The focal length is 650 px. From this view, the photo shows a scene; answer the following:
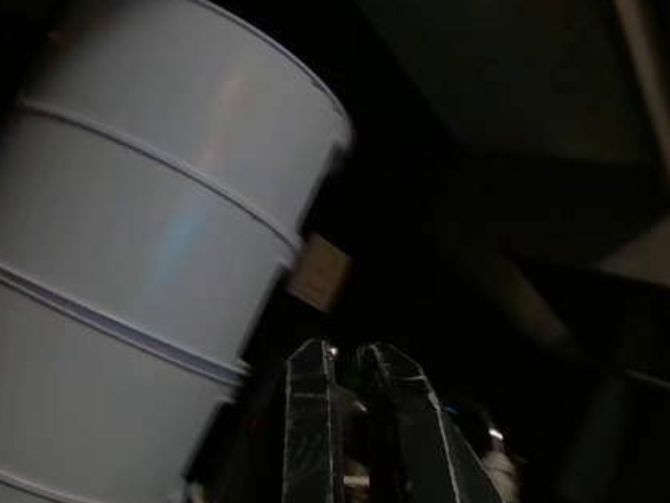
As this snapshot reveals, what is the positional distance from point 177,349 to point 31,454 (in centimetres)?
10.1

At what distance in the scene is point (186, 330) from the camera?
39.1cm

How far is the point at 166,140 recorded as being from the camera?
0.39 m

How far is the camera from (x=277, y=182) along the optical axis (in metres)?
0.44

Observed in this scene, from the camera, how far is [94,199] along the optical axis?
377 mm

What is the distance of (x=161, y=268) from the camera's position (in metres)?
0.38

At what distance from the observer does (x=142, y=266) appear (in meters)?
0.38

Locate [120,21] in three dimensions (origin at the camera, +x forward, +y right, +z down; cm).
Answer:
(40.4, -13.5, -14.4)

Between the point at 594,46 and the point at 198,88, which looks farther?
the point at 594,46

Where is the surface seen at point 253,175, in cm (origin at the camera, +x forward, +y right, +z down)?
(42.1, -5.3, -4.9)

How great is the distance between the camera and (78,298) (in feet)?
1.20

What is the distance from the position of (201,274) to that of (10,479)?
0.522ft

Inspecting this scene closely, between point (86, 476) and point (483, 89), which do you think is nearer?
point (86, 476)

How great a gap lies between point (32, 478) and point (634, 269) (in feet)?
2.57

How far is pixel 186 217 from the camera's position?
39.3cm

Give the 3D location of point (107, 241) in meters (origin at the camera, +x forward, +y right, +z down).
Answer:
(0.375, -0.134, -0.006)

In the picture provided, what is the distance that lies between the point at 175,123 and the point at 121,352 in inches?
5.61

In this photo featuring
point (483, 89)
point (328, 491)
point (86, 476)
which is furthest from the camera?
point (483, 89)

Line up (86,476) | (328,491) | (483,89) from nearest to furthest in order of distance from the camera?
(328,491), (86,476), (483,89)

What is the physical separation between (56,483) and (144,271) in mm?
131

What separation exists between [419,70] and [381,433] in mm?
850

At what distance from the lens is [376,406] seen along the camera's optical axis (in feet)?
0.28

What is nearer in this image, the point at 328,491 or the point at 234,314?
the point at 328,491
